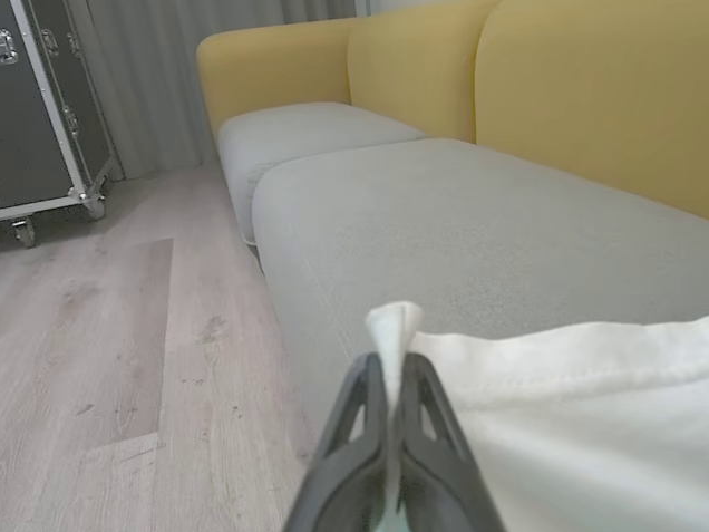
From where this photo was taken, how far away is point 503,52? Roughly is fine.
4 feet
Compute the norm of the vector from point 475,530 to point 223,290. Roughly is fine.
5 feet
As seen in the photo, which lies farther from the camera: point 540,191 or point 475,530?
Point 540,191
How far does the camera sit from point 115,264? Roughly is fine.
6 feet
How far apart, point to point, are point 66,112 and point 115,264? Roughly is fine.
2 feet
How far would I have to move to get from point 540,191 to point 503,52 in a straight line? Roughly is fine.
2 feet
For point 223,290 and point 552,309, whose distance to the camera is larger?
Point 223,290
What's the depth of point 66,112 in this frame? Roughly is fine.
7 feet
